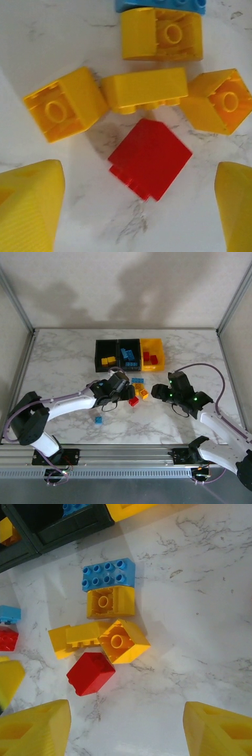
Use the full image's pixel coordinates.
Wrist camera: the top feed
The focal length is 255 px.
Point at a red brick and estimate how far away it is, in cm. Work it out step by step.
Pixel: (149, 158)
Edges: (127, 186), (172, 132)
Apparent span = √((172 − 127)² + (186 − 132)²) = 70 px
Real span ≈ 4.3 cm
Depth = focal length × real span / apparent span = 255 × 4.3 / 70 = 15.7 cm
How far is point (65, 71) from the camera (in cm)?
16.4
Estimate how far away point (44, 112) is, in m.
0.148
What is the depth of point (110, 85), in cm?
15.2
